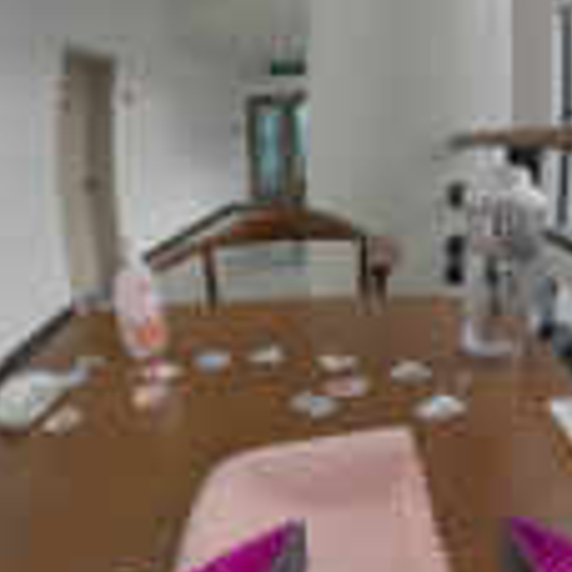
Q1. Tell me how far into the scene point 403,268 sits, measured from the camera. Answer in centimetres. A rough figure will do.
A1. 150 centimetres

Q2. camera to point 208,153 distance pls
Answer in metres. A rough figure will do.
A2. 6.00 metres

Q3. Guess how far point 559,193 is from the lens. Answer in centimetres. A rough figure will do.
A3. 504 centimetres

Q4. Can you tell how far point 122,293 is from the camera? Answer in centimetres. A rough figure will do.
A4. 48 centimetres

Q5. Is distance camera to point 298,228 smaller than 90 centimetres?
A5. no

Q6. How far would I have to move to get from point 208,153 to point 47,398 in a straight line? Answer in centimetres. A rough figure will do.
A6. 601 centimetres

